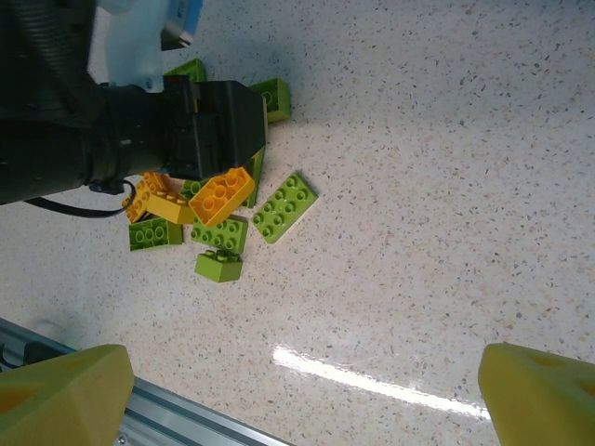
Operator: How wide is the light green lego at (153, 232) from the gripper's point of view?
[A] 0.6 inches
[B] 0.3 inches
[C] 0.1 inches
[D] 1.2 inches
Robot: D
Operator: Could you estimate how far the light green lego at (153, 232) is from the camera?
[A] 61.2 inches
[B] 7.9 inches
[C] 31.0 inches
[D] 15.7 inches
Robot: D
